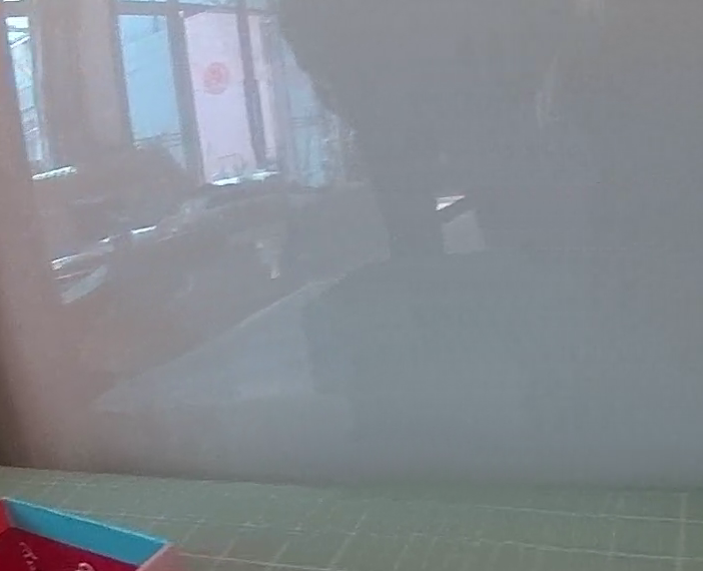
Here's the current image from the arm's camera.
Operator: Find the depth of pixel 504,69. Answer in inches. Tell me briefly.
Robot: In this image, the depth of pixel 504,69 is roughly 17.0 inches.
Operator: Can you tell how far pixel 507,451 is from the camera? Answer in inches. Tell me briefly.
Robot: Pixel 507,451 has a depth from the camera of 19.0 inches.
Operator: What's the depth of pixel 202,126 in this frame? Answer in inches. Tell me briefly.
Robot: Relative to the camera, pixel 202,126 sits at a depth of 21.0 inches.
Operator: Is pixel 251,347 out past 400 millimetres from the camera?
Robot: yes
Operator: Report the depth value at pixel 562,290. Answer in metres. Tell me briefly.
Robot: The z-distance from the camera to pixel 562,290 is 0.445 metres.
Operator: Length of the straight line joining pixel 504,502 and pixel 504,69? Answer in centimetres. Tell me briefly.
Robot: A straight line from pixel 504,502 to pixel 504,69 would be 26.3 centimetres long.
